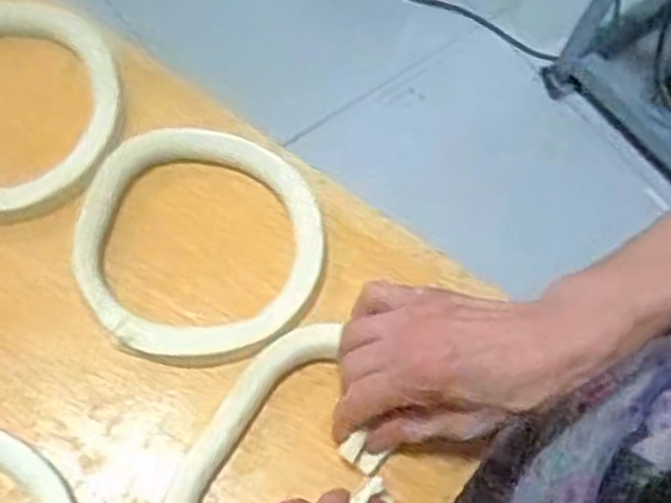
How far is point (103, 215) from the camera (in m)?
0.47
